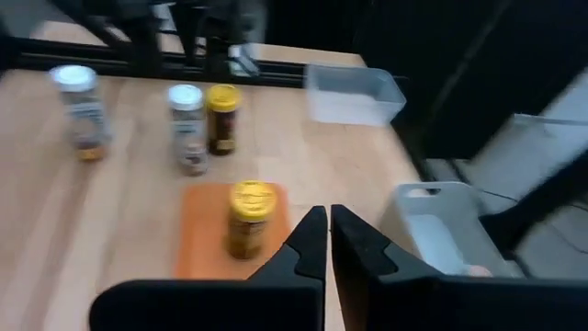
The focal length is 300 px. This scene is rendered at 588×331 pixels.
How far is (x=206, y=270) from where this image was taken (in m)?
0.36

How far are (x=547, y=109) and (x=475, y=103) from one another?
1419 millimetres

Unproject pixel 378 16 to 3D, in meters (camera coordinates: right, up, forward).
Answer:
(0.329, 0.609, 1.197)

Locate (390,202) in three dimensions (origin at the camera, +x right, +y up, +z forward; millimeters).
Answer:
(130, -50, 415)

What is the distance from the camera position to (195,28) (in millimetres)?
395

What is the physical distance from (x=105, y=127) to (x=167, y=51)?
25.7 cm

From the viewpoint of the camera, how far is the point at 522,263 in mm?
1546

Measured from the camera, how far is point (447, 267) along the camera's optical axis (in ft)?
1.43

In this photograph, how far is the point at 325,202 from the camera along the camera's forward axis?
0.47m

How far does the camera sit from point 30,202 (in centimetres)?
37.2

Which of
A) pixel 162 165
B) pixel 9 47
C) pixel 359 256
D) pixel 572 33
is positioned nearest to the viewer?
pixel 359 256

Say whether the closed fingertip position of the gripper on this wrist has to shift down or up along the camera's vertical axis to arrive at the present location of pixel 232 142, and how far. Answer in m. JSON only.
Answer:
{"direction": "up", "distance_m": 0.058}

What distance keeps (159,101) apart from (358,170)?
0.39 m

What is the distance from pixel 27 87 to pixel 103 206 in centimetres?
29.5

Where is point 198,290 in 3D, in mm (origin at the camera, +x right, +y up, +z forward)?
(-12, -15, 36)

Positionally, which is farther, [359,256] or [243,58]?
[243,58]

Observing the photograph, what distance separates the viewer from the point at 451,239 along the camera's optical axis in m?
0.47

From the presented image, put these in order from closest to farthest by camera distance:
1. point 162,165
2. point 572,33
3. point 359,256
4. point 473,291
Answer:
point 473,291 → point 359,256 → point 162,165 → point 572,33

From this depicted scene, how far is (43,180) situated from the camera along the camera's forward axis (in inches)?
15.56

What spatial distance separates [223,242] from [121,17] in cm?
27.4

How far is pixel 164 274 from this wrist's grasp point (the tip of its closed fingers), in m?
0.31

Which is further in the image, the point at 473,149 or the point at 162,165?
the point at 473,149

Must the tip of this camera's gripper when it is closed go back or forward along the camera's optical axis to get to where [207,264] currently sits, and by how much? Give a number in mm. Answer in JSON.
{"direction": "forward", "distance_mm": 259}

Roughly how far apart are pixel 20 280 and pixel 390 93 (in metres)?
0.65

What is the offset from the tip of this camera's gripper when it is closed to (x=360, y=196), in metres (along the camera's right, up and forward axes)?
(0.096, -0.030, 0.386)

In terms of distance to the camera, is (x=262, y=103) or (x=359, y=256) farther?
(x=262, y=103)

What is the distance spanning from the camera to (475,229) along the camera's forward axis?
1.416 feet
